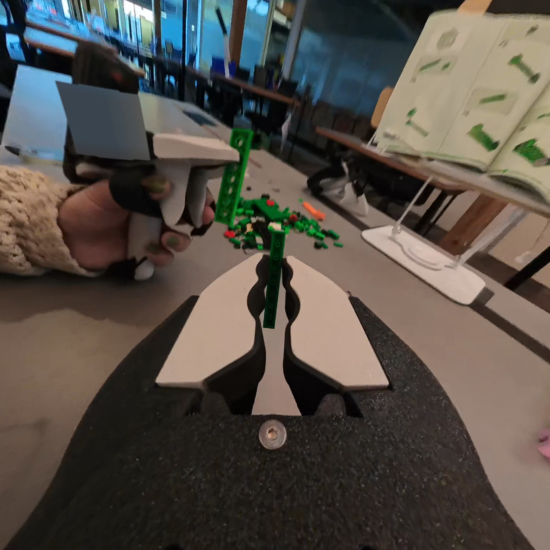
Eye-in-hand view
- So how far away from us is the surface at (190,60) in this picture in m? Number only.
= 4.65
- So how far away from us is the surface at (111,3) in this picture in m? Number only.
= 4.21
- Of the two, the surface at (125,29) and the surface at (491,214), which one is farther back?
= surface at (125,29)
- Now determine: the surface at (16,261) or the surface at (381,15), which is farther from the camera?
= surface at (381,15)
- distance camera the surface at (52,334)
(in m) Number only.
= 0.18
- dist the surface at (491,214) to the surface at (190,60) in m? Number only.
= 5.86
